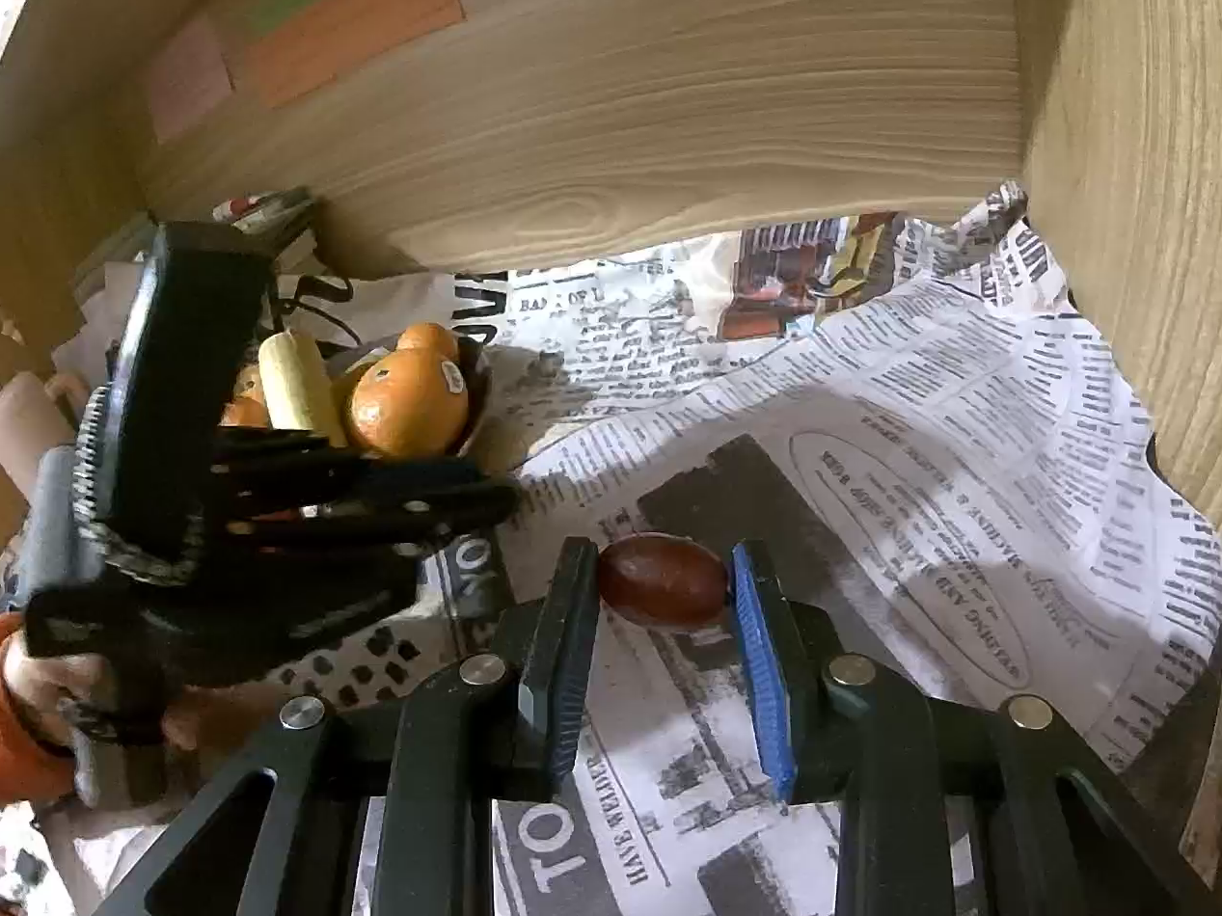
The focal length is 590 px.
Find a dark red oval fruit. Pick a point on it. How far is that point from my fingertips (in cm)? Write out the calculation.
Where the fingertips would meet: pixel (666, 575), depth ≈ 12.9 cm
Dark red oval fruit: pixel (657, 581), depth ≈ 11.2 cm
Ahead = object depth − fingertip depth = 11.2 − 12.9 = -1.7 cm
Right of the fingertips ≈ -0.2 cm
Down from the fingertips ≈ -0.3 cm
Distance = √(ahead² + right² + down²) = √((-1.7)² + (-0.2)² + (-0.3)²) = 1.7 cm
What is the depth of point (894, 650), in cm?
16.2
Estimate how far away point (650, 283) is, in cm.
38.1
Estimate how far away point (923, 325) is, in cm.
29.7
